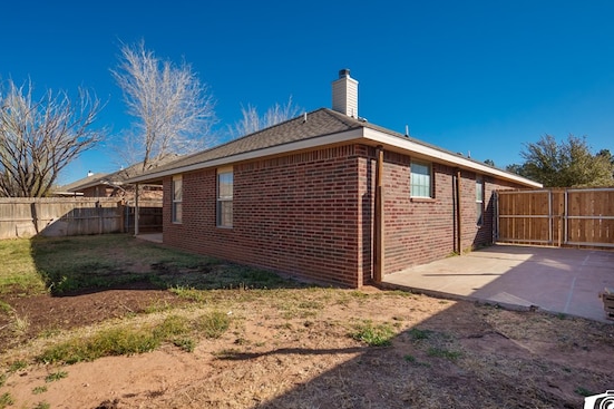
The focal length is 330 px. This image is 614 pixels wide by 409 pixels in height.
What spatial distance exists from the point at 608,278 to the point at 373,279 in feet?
15.0

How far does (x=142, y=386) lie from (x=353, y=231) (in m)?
4.17

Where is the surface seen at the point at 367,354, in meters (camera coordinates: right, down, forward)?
(0.60, 1.51, 3.34)

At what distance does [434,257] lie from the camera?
8.53 metres

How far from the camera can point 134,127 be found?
2204 centimetres

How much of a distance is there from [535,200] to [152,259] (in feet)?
43.2

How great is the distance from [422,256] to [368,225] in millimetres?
2556

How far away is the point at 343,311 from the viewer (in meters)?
4.71

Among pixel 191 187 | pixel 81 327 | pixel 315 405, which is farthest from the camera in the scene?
pixel 191 187

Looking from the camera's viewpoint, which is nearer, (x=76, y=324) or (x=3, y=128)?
(x=76, y=324)

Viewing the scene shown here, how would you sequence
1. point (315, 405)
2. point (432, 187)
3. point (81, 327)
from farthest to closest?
point (432, 187), point (81, 327), point (315, 405)

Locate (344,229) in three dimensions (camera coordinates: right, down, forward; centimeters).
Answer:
(69, 46, 618)

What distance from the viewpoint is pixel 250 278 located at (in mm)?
6746

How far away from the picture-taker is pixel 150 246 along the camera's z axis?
11663 millimetres

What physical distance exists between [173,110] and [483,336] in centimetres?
2284

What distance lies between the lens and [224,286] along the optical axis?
20.0 feet

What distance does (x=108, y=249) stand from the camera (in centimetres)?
1115

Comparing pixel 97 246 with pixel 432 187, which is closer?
pixel 432 187

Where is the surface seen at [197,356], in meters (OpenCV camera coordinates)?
(-1.11, 1.54, 3.27)

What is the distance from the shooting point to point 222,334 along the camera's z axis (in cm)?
382

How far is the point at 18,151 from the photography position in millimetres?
17323

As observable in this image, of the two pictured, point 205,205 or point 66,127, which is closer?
point 205,205

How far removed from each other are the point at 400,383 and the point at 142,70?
23877 mm
